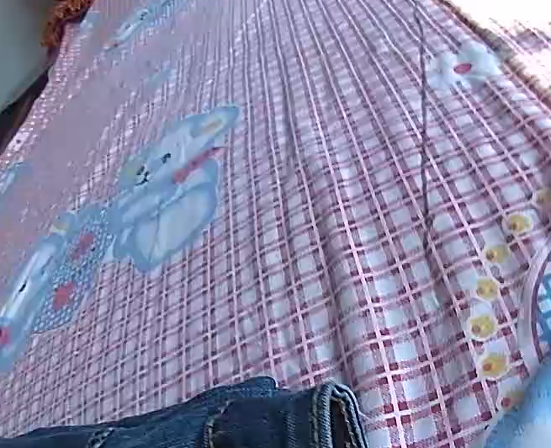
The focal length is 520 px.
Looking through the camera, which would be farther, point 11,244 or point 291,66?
point 11,244

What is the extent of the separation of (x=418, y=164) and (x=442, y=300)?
0.248ft

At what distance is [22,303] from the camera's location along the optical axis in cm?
40.1

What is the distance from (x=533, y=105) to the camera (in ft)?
0.70

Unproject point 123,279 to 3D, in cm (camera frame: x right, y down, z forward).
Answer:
(-9.5, 3.1, 31.7)

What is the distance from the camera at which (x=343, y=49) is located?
13.87 inches

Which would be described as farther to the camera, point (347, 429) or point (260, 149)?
point (260, 149)

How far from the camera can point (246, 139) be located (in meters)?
0.33

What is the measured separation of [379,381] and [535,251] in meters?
0.07

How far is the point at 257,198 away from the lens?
284 mm

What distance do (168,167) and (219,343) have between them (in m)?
0.18

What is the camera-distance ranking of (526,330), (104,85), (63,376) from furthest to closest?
(104,85)
(63,376)
(526,330)

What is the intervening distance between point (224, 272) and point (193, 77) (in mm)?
285

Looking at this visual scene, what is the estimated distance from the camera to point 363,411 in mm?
165

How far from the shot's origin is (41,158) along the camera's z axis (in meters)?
0.67

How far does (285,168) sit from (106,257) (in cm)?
14.6

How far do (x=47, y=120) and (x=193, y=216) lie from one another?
63.0 centimetres

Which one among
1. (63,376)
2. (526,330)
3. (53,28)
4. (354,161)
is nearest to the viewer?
(526,330)

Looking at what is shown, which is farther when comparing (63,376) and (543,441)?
(63,376)

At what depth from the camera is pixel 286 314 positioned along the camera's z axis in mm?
215

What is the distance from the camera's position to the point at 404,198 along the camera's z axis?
22.0 cm

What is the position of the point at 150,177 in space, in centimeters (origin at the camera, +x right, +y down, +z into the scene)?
(-9.3, -3.8, 38.4)

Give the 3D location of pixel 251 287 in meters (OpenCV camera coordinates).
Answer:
(-0.011, 0.029, 0.239)
